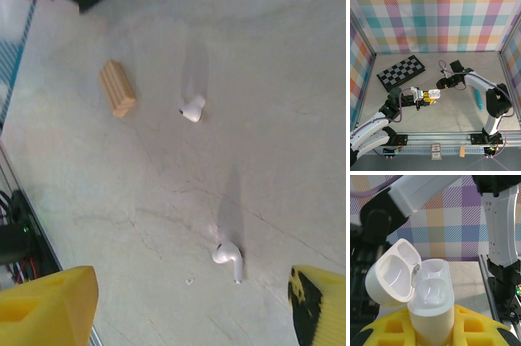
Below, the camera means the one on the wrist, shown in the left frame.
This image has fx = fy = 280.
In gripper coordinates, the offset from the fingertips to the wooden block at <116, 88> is 79 millimeters to the left, 21 millimeters up and 247 millimeters forward.
